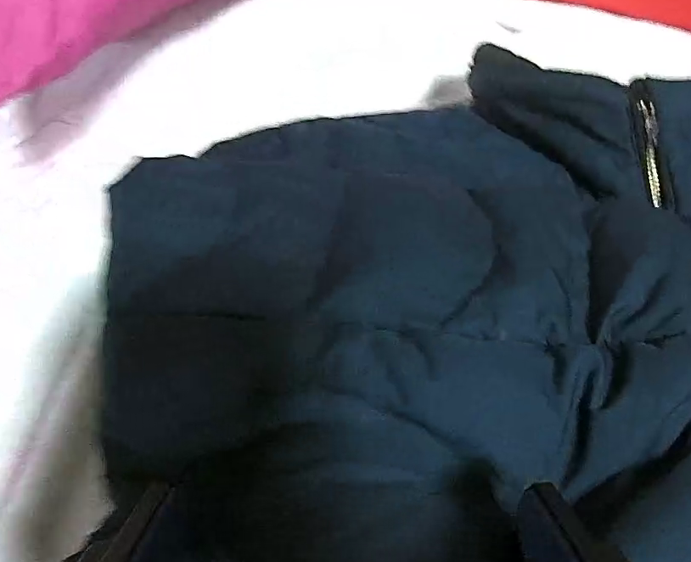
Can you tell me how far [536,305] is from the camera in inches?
6.86

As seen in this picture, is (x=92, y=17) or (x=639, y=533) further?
(x=92, y=17)

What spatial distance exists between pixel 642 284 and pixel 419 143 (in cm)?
12.7

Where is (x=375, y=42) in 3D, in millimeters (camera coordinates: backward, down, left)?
(-364, -180, -22)

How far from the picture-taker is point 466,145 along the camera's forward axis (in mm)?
248

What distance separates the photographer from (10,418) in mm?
190

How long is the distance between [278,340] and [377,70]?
0.259 metres

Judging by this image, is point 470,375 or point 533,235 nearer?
point 470,375

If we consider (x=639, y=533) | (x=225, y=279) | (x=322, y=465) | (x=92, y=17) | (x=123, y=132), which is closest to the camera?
(x=639, y=533)

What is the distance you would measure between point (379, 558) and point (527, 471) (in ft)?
0.167

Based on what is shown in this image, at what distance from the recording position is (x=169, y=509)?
9.5cm

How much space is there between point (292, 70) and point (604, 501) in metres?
0.323

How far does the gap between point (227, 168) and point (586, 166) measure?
0.545 feet

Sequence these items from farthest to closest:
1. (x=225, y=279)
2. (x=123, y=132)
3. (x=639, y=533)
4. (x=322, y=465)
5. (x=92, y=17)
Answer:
(x=123, y=132) > (x=92, y=17) > (x=225, y=279) > (x=322, y=465) > (x=639, y=533)

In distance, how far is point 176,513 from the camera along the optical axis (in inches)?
3.84

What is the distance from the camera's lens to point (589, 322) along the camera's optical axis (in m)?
0.172

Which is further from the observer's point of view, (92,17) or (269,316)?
(92,17)

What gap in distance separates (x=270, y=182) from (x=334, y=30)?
0.683 ft

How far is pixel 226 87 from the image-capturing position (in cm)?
34.1

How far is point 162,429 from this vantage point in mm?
154

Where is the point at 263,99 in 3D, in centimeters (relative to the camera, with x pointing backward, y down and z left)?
(-34.0, -12.5, 5.5)

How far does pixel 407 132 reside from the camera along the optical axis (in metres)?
0.253

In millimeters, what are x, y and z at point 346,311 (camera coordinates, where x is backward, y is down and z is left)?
(-177, 10, 0)
